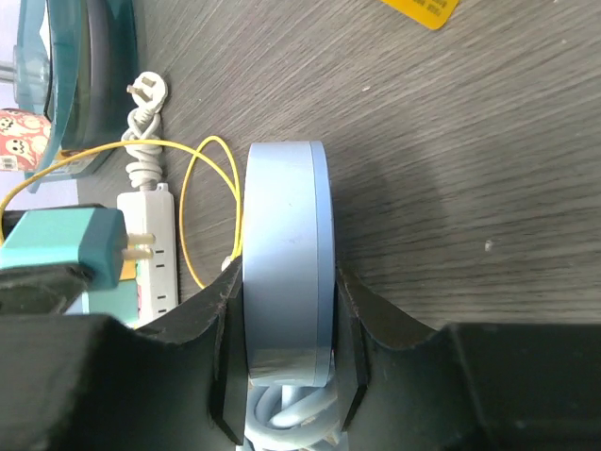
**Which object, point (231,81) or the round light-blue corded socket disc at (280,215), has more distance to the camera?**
Point (231,81).

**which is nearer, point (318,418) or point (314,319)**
Point (314,319).

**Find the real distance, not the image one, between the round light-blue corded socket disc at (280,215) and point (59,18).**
14.1 inches.

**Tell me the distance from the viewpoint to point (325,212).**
4.5 inches.

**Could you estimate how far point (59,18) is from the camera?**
13.1 inches.

